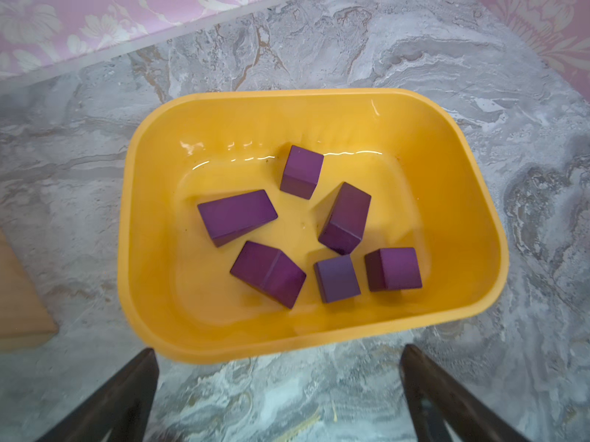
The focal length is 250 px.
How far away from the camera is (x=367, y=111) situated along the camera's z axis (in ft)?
0.703

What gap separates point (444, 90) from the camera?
1.026 ft

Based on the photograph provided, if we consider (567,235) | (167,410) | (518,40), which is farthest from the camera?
(518,40)

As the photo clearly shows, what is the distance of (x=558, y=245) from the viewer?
0.266m

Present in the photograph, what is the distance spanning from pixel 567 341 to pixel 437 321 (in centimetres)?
18.2

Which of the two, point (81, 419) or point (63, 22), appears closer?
point (81, 419)

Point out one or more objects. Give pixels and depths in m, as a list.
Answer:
- storage bin (143, 229): 0.153 m

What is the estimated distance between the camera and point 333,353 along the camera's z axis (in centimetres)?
19.8

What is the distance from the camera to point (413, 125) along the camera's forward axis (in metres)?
0.222

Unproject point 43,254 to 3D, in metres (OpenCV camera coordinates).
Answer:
(-0.197, 0.025, 0.182)

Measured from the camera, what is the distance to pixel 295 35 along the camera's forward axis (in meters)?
0.303

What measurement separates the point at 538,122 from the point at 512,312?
9.08 inches

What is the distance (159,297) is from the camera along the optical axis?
15.8 centimetres

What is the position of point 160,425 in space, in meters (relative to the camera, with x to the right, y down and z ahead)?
(-0.092, 0.130, 0.164)

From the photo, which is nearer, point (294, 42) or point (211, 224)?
point (211, 224)

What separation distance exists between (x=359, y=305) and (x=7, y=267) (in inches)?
10.24

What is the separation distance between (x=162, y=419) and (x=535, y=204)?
39.0 cm

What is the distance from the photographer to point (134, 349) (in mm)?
175
